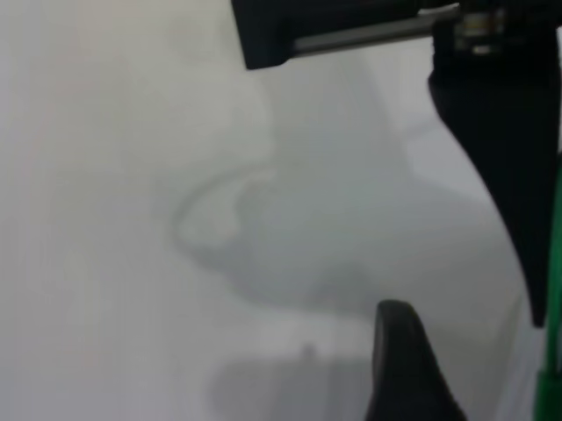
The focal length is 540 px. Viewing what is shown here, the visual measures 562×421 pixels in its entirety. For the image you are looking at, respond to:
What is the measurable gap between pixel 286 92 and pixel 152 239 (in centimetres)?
11.6

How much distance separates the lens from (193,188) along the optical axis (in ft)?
0.986

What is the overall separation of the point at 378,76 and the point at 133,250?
0.569ft

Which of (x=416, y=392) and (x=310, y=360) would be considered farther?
(x=310, y=360)

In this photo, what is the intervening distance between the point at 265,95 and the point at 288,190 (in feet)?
0.202

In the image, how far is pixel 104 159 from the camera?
306mm

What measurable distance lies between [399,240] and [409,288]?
27mm

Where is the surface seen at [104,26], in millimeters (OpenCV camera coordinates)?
(-111, -116, 330)

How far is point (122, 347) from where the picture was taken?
0.275 metres

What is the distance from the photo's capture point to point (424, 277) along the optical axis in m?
0.287

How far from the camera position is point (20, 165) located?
0.304m

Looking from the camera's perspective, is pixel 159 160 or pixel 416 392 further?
pixel 159 160

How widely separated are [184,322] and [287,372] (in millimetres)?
59

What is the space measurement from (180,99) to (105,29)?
0.066 metres

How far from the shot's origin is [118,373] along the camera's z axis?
272mm

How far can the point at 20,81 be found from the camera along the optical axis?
12.59 inches

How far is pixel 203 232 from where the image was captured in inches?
11.52

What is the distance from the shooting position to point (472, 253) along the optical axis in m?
0.290

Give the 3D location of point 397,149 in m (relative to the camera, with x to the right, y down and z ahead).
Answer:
(0.063, -0.039, 0.309)

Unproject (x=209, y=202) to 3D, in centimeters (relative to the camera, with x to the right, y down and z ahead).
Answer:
(-4.3, -0.8, 29.8)
